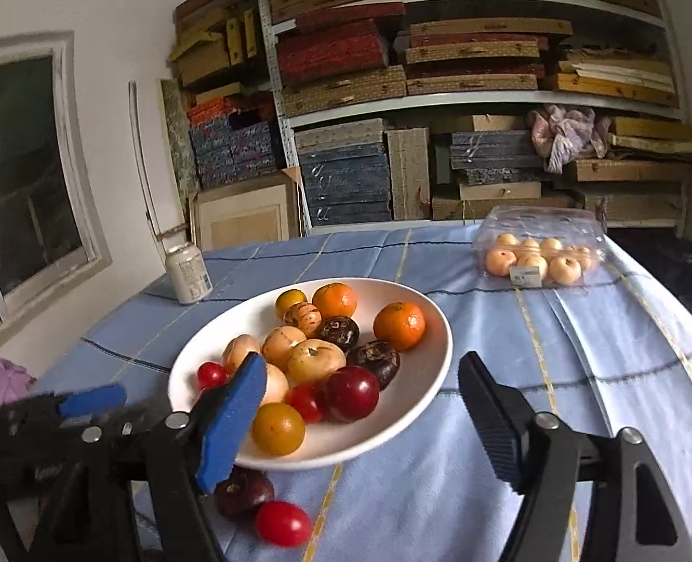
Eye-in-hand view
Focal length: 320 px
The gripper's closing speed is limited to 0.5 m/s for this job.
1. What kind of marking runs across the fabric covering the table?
Yellow and dark lines
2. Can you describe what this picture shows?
A robot gripper reaches over a table where a white dish holds assorted fruit, with a can and a clear package nearby and shelves stacked with boxes behind.
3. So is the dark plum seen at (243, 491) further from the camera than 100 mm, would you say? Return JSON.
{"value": true}
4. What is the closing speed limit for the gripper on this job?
The gripper's closing speed is limited to 0.5 m/s.
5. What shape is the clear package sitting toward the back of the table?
It is a roughly rectangular box with rounded, molded edges.
